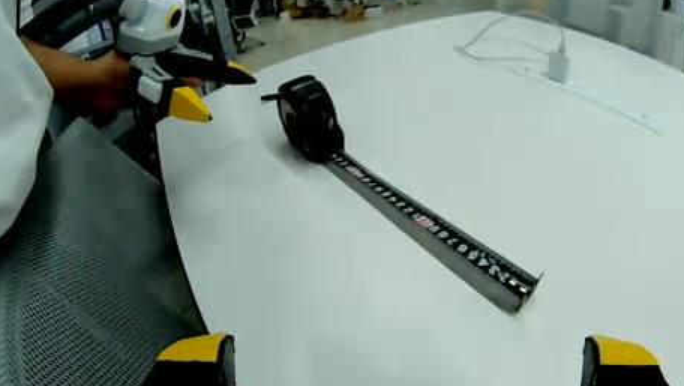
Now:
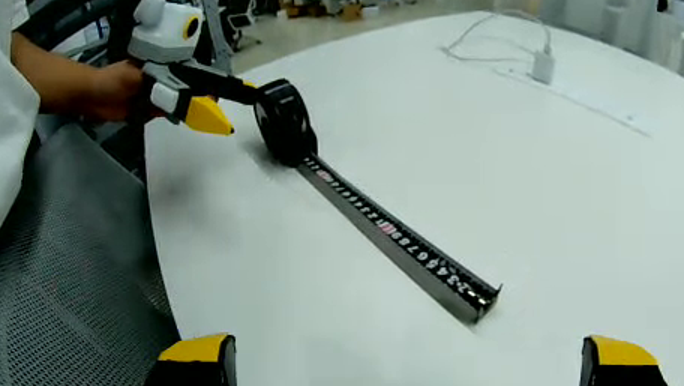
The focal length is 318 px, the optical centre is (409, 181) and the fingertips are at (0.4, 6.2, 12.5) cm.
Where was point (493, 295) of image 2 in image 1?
[533, 283]
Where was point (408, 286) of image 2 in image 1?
[447, 278]
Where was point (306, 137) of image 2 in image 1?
[333, 134]
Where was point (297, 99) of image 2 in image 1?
[324, 96]
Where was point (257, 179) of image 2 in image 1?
[282, 175]
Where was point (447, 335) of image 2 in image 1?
[479, 328]
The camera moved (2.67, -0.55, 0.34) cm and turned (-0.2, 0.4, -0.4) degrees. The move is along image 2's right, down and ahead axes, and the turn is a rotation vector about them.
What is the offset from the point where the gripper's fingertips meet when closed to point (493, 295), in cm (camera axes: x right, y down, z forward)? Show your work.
Same point in image 1: (533, 283)
Lens distortion: too large to triangulate
Depth by eye ≈ 19.6 cm
Right of the camera ≈ 5.6 cm
Down from the camera ≈ 7.5 cm
From the fingertips = (right, down, depth) - fingertips = (5.6, 7.5, 19.6) - (0.4, 6.2, 12.5) = (5.2, 1.3, 7.1) cm
Between the fingers? no
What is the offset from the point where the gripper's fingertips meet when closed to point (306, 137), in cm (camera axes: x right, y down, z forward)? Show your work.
Same point in image 1: (333, 134)
Lens distortion: too large to triangulate
Depth by eye ≈ 32.4 cm
Right of the camera ≈ -10.9 cm
Down from the camera ≈ -4.7 cm
From the fingertips = (right, down, depth) - fingertips = (-10.9, -4.7, 32.4) - (0.4, 6.2, 12.5) = (-11.3, -10.9, 19.9) cm
Between the fingers? no
